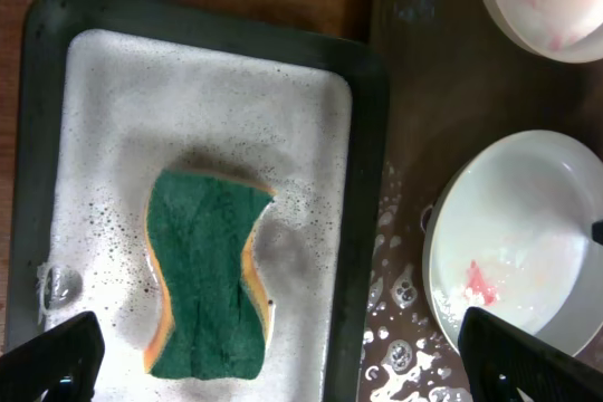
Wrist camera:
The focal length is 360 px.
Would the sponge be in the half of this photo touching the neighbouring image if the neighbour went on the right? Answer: no
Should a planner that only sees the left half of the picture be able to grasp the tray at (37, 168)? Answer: yes
